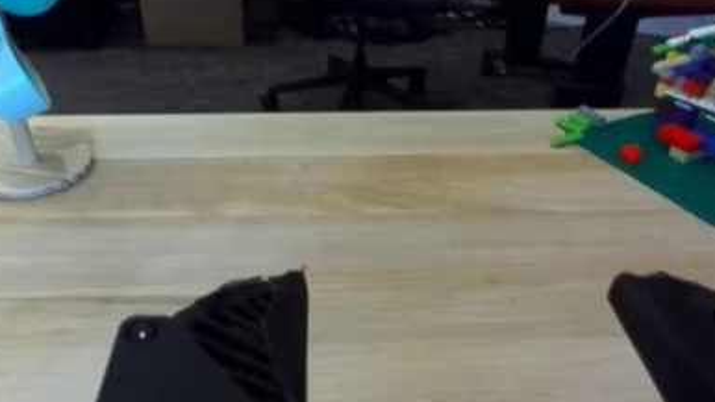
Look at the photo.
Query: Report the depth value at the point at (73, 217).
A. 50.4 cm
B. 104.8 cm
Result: A.
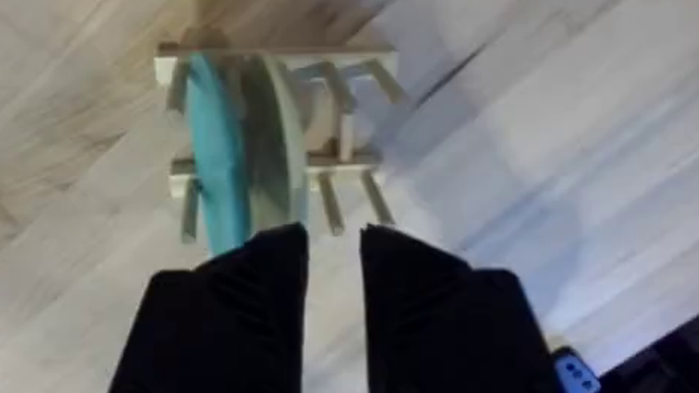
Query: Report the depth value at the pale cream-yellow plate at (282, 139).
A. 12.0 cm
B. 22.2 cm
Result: B.
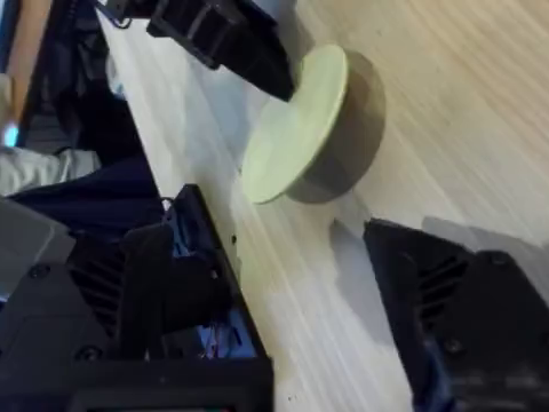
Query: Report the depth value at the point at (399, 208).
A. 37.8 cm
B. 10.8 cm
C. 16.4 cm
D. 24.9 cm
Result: D.
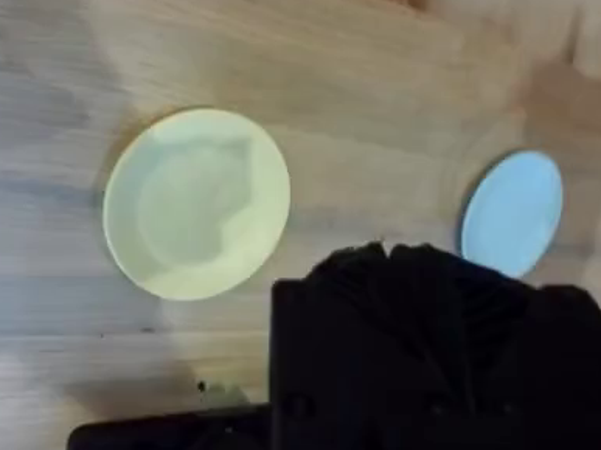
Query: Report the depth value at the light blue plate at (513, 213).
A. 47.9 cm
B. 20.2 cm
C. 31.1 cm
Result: A.
